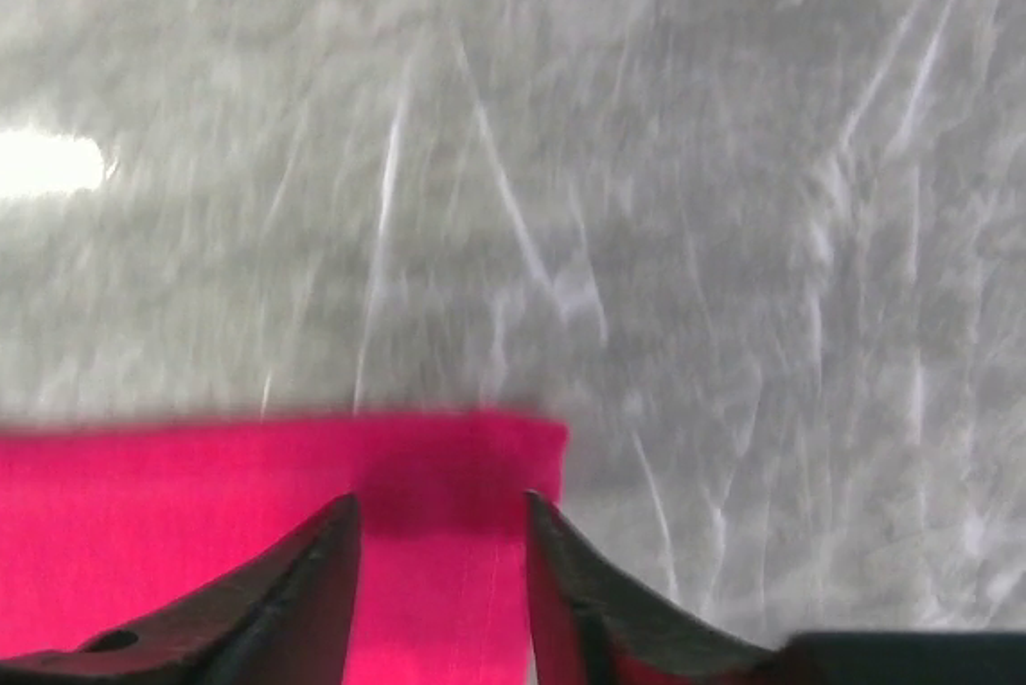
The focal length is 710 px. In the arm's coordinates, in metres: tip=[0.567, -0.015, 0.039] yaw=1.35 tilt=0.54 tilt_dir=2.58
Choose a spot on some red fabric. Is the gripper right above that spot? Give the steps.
Red fabric: at (22, 545)
Spot straight below the gripper: (432, 489)
Offset right in the image ≈ -0.087 m
Offset up in the image ≈ -0.005 m
Image right, in the arm's axes = (cos(yaw), sin(yaw)) = (cos(1.35), sin(1.35)) = (0.219, 0.976)
Image up, in the arm's axes = (-sin(yaw), cos(yaw)) = (-0.976, 0.219)
Move = offset right × image right + offset up × image up = -0.087 × (0.219, 0.976) + (-0.005) × (-0.976, 0.219) = (-0.014, -0.086) m
Target = tip + move = (0.567, -0.015) + (-0.014, -0.086) = (0.553, -0.101) m
Distance to move = √((-0.014)² + (-0.086)²) = 0.087 m
Lined up (within 0.02 m)? 0.087 ≥ 0.02, so no
